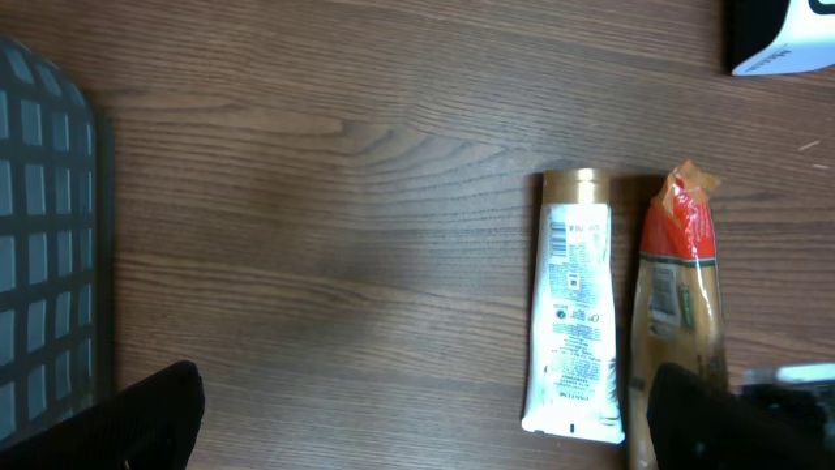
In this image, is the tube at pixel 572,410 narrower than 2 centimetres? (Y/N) N
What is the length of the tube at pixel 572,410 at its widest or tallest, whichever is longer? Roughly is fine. Roughly 20 centimetres
